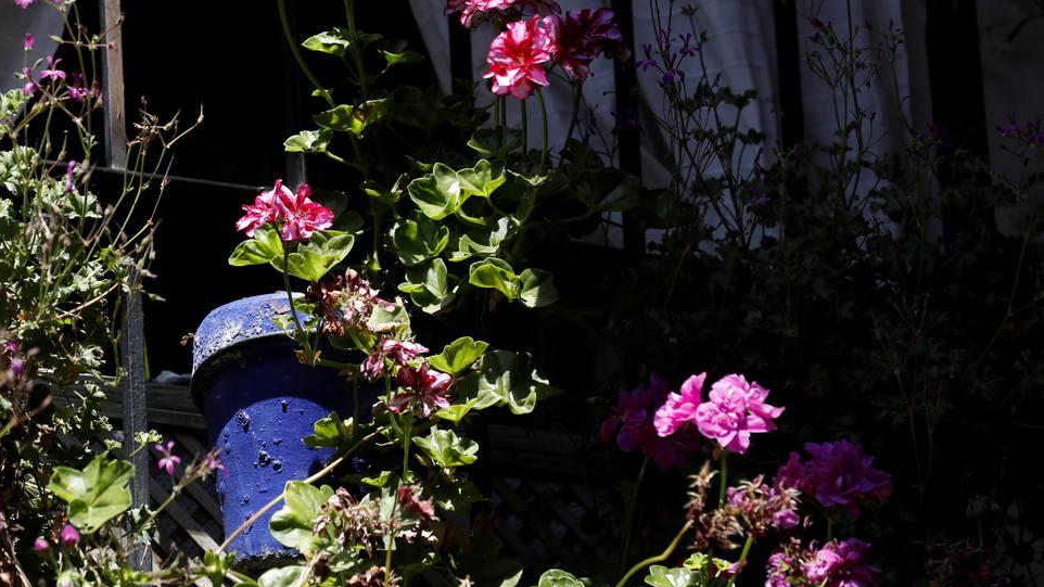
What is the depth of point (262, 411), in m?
2.35
